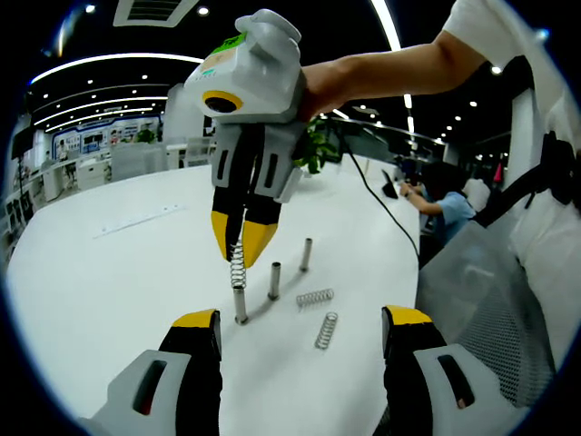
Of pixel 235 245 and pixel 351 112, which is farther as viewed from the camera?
pixel 351 112

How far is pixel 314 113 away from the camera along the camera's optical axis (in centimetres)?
15.0

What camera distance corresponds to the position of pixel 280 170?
0.140 meters

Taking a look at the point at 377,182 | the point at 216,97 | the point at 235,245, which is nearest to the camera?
the point at 216,97

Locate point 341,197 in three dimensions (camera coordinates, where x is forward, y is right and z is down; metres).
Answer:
(0.765, 0.181, -0.100)

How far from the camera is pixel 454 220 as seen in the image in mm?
795

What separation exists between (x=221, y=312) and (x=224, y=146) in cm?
19.4

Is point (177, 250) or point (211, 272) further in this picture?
point (177, 250)

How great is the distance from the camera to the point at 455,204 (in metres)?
0.781

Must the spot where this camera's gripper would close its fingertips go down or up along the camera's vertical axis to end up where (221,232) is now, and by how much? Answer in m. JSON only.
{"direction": "up", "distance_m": 0.050}

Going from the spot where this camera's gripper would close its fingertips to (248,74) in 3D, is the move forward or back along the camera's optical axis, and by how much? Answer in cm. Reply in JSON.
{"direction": "back", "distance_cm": 3.5}

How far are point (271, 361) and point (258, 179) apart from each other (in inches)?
7.14

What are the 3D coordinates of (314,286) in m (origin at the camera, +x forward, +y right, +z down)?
(0.286, 0.027, 0.100)

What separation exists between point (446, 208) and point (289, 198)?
1007mm

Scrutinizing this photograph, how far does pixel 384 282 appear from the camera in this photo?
310mm

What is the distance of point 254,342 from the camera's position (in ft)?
0.598

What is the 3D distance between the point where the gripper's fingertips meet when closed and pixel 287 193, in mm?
87

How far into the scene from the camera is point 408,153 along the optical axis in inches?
193.92

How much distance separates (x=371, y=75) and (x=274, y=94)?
117 mm

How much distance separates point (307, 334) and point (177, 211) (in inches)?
17.63

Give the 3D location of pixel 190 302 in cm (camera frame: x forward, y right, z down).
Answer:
(21.1, -14.3, 10.7)

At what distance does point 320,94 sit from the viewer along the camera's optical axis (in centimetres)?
14.1

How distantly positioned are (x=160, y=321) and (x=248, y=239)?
16.9 centimetres

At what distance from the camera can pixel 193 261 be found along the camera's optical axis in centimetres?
29.0

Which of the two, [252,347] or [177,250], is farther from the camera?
[177,250]

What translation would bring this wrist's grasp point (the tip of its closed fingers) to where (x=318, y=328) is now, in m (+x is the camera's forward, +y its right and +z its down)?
(0.098, 0.022, 0.074)

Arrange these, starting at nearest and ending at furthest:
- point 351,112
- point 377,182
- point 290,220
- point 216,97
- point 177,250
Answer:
point 216,97 → point 177,250 → point 290,220 → point 377,182 → point 351,112
